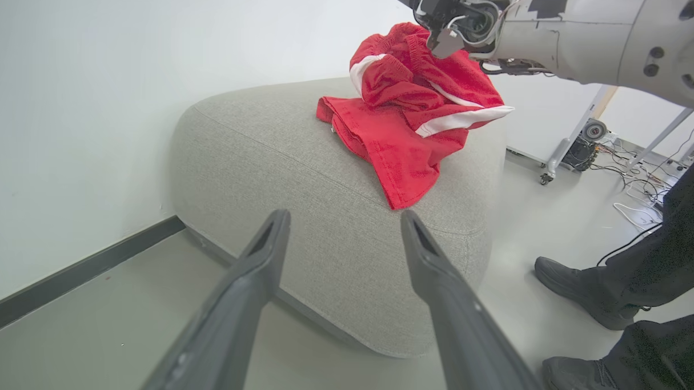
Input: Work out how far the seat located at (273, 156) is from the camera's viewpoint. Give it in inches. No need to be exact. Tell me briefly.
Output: Looks like 16 inches.
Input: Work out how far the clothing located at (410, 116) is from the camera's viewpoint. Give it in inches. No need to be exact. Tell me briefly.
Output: Looks like 16 inches.
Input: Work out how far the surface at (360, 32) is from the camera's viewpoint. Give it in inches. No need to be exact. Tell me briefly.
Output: Looks like 38 inches.
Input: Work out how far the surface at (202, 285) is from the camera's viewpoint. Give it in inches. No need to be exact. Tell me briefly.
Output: Looks like 22 inches.
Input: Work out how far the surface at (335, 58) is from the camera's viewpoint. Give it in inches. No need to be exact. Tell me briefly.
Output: Looks like 36 inches.
